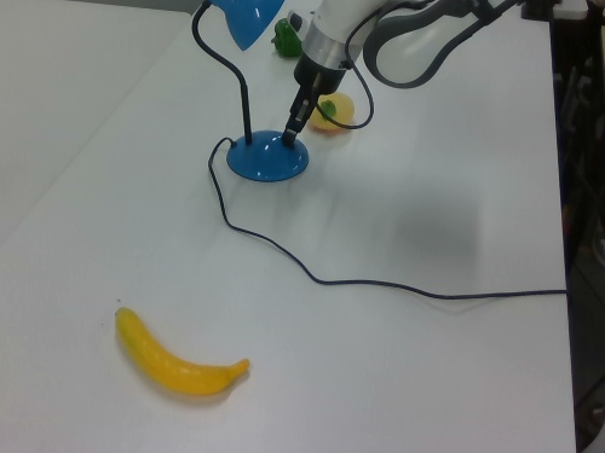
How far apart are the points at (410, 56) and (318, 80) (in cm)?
19.2
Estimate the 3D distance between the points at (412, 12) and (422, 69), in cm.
7.4
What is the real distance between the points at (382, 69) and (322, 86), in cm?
16.1
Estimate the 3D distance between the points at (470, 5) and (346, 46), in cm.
20.0
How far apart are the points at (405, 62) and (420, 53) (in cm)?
2.0
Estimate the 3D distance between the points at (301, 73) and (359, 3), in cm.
15.1
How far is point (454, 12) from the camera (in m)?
0.902
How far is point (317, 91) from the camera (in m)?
1.115
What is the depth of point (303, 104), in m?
1.134
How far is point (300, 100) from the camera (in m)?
1.130
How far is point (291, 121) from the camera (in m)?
1.134
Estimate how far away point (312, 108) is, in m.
1.157
